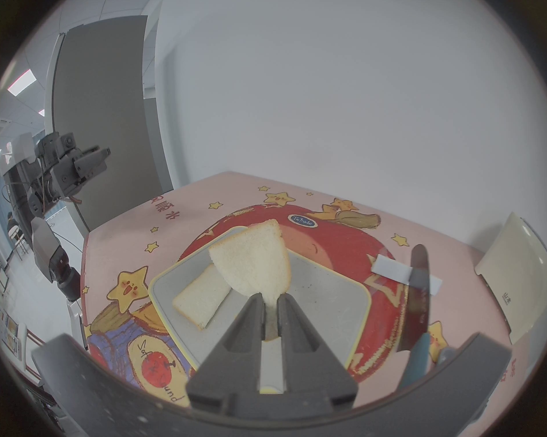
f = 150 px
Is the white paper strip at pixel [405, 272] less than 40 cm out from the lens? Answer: Yep
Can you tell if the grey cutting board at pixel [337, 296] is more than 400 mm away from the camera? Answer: Nope
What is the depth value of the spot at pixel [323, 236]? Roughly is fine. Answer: 34 cm
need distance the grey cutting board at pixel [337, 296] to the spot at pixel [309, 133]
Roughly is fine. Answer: 40 cm
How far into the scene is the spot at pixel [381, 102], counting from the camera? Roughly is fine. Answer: 27 cm
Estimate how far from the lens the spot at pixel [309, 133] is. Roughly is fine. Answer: 38 cm
